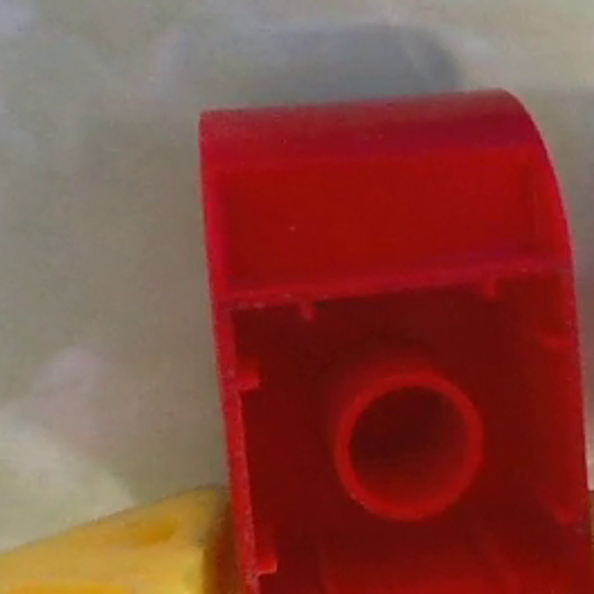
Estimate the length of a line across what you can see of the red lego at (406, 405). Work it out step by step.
Physical size ≈ 3.1 cm
Edges: (226, 424), (580, 387)
Apparent size = √((580 - 226)² + (424 - 387)²) = 356 px
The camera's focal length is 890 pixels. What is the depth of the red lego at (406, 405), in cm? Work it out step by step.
Distance from the camera = focal length × physical size / apparent size = 890 × 3.1 / 356 = 7.8 cm
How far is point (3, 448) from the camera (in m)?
0.093
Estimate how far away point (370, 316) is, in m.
0.088
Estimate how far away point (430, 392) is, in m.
0.089
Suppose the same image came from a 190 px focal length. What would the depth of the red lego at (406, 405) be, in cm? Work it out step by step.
Distance from the camera = focal length × physical size / apparent size = 190 × 3.1 / 356 = 1.7 cm
